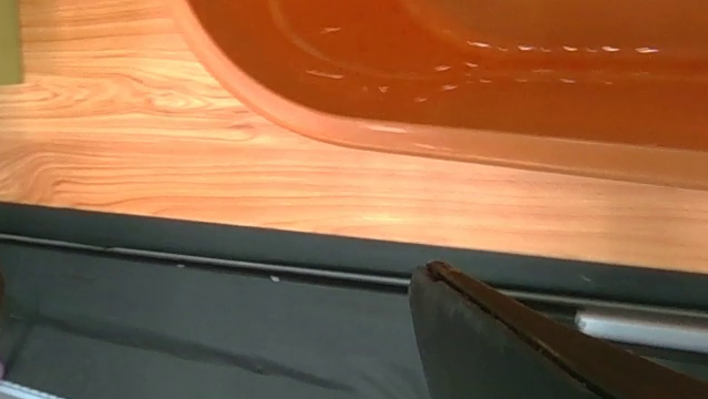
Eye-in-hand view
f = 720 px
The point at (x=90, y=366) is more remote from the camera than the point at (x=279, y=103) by 30 cm.
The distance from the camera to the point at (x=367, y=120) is 19 cm.
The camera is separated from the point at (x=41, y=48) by 46 cm.
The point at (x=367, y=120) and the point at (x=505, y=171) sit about 17 cm from each other.
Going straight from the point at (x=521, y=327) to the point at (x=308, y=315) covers 31 cm.
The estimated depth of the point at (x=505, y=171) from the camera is 35 cm.
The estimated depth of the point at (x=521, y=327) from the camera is 11 cm.
